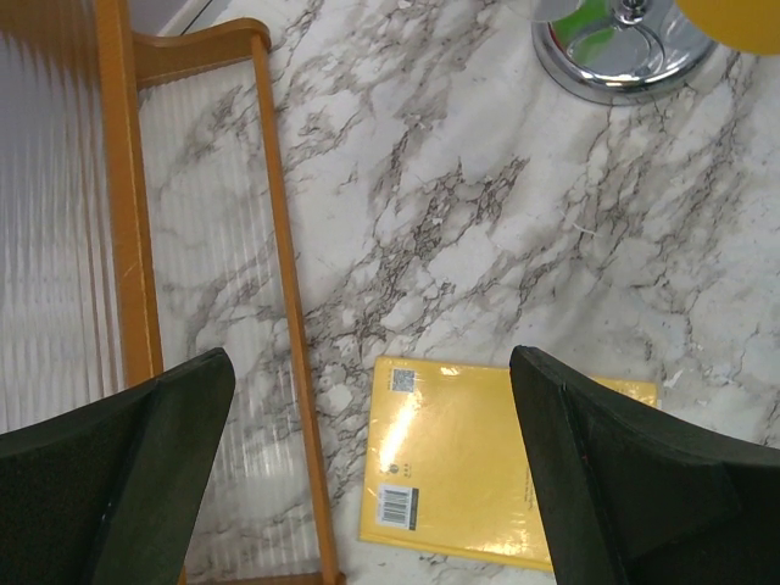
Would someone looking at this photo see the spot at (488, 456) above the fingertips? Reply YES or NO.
NO
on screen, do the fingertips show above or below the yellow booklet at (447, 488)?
above
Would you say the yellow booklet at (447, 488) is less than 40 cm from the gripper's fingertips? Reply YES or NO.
YES
